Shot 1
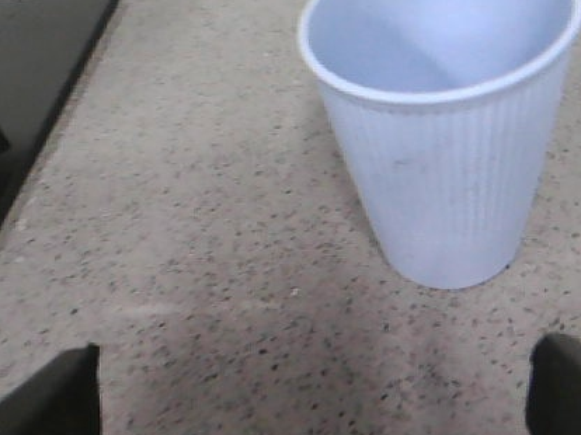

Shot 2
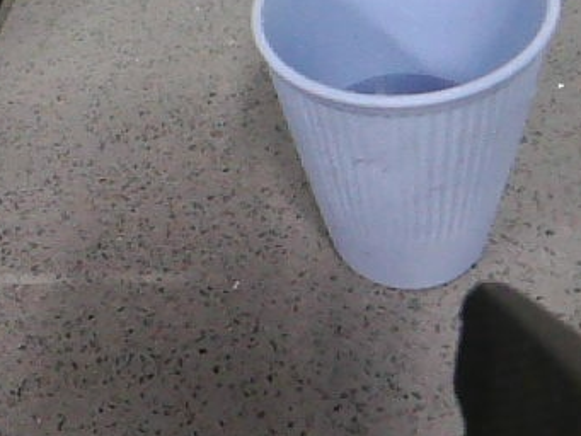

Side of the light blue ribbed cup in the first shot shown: right.
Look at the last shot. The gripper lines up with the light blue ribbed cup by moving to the right.
